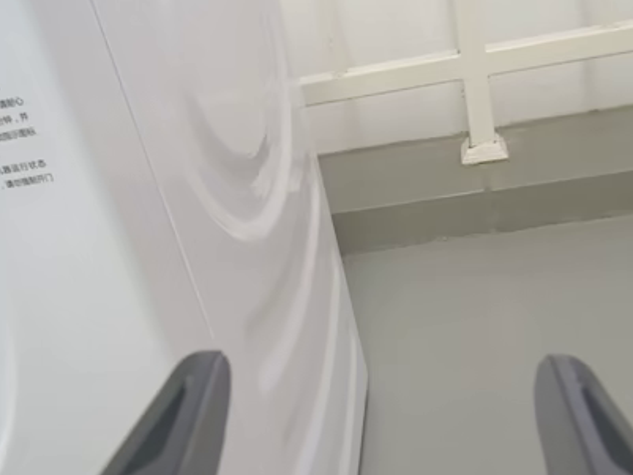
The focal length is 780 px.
Question: Quick sanity check: pixel [125, 147] more than 10 centimetres out from the camera? Answer yes or no.
Answer: yes

Question: Is pixel [543, 193] less than 150 centimetres away from where the picture was taken? Answer yes or no.
Answer: yes

Question: What's the range from the camera to pixel [322, 104]?
Answer: about 132.6 centimetres

Question: What is the true 3D distance from pixel [543, 193] to pixel [125, 147]?
Answer: about 88.7 centimetres

Question: By how much does the camera's distance to pixel [592, 152] exceed its distance to pixel [619, 265]?
Answer: about 18.4 centimetres

Question: Range to pixel [127, 390]?
Answer: about 37.9 centimetres

Question: From the camera, how far is pixel [327, 414]?
Answer: about 66.1 centimetres

Question: How much distance lies between pixel [327, 414] and pixel [592, 152], point to point?
Answer: about 72.8 centimetres

